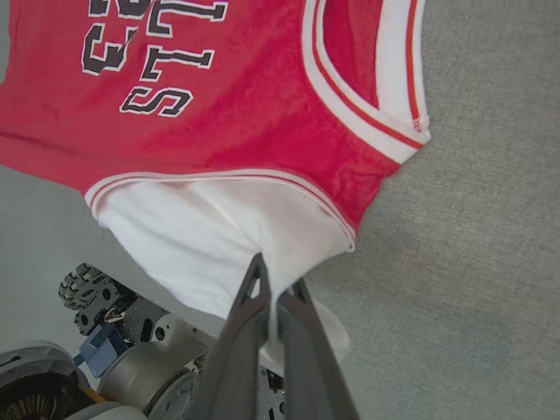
How far does the camera sit from pixel (x=544, y=206)?
approximately 13.6cm
Estimate depth: pixel (x=249, y=139).
approximately 17.8cm
Please tell me the depth of pixel (x=226, y=99) as seen from the camera.
approximately 18.3cm
For this image, is the camera closer to pixel (x=56, y=223) or not, when compared with pixel (x=403, y=40)? Yes or no?
no
Given 6.9cm, is pixel (x=300, y=123) nearer the camera than that? Yes or no?
no
How far away from the viewer does pixel (x=447, y=80) sit?
approximately 14.9cm
